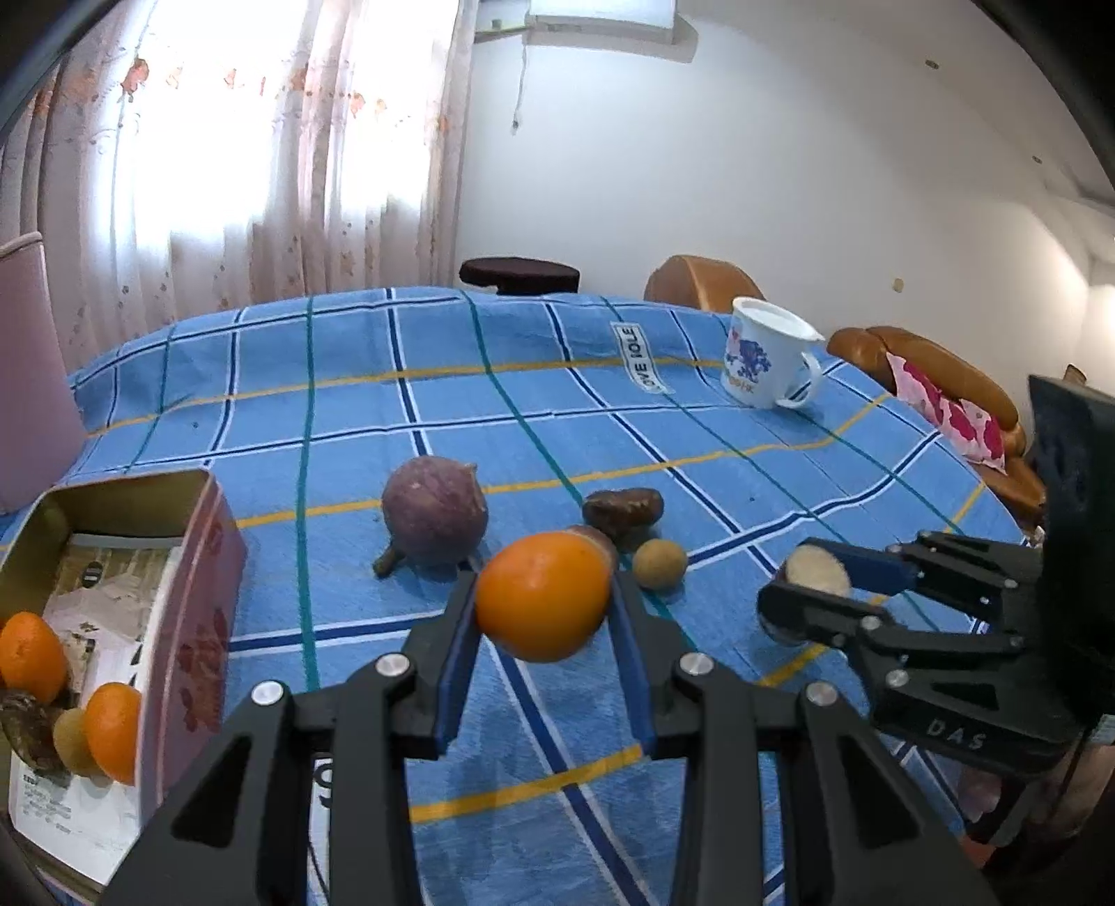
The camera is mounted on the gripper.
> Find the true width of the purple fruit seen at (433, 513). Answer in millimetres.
roughly 46 mm
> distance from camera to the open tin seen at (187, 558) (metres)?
The depth is 0.12 m.
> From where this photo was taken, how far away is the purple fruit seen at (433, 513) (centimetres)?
The depth is 17 cm.
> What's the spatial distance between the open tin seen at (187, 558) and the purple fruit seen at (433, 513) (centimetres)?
Around 11 cm, point to point.
